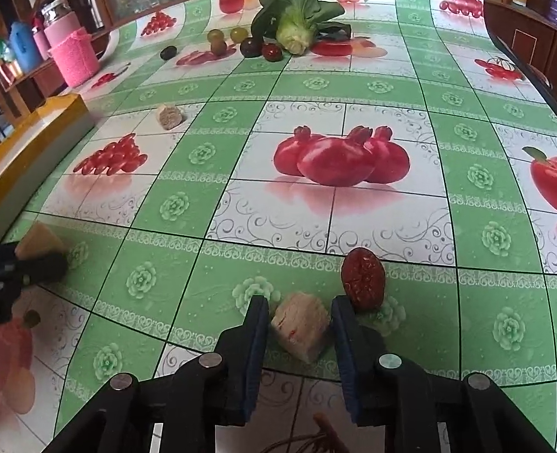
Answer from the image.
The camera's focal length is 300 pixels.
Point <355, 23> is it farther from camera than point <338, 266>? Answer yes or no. Yes.
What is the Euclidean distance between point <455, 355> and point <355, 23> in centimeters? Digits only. 43.6
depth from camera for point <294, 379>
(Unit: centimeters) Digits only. 11.1
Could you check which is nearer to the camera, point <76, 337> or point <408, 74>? point <76, 337>
